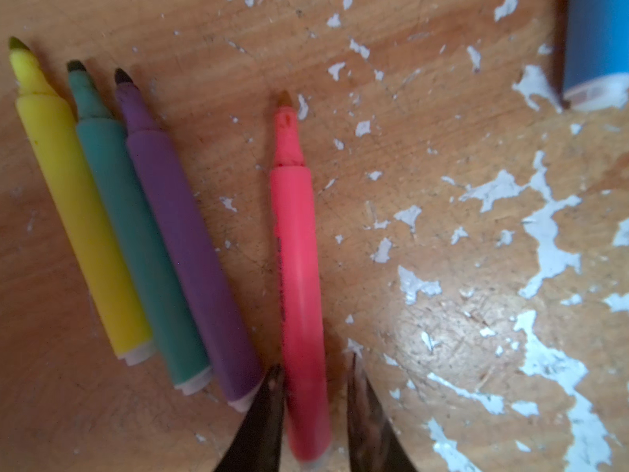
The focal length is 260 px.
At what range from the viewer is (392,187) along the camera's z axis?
3.92 inches

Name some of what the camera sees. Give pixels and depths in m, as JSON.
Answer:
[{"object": "slim pink plastic felt-tip pen", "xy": [296, 245], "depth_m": 0.089}]

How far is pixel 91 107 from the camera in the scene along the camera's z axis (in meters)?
0.09

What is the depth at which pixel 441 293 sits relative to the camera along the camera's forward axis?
0.10 m

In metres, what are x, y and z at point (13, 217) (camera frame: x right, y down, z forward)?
(-0.127, -0.007, 0.109)

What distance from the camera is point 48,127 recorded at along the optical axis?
0.303 feet

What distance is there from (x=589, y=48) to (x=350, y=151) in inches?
3.16

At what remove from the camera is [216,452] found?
11.0cm

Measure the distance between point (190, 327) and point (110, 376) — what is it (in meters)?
0.05

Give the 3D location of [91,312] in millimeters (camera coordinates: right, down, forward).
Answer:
(-93, 30, 109)

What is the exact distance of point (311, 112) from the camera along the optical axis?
0.10 metres

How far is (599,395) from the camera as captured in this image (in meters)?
0.10

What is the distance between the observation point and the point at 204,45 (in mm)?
100

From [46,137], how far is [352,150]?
11.1cm

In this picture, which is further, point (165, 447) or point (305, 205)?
point (165, 447)
